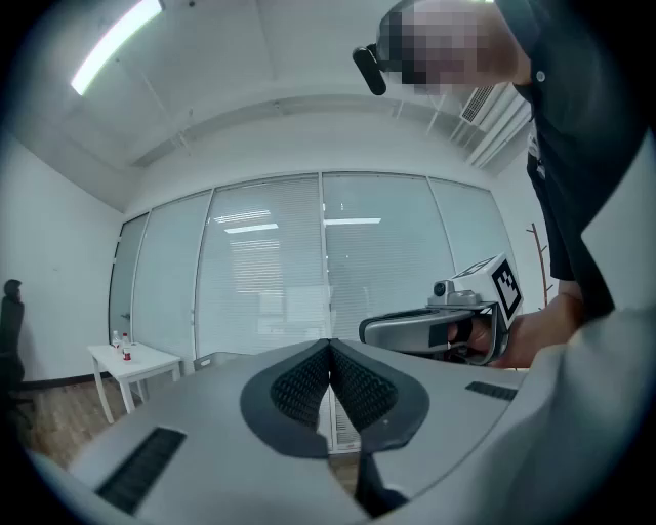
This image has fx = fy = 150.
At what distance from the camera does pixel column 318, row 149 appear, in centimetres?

138.1 cm

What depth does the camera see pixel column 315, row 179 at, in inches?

51.0 in

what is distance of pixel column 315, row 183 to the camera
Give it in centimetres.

128.6 cm

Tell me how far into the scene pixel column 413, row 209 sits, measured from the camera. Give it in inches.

48.5 in

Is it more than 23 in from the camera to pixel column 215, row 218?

yes

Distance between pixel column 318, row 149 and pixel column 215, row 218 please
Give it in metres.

1.222 m

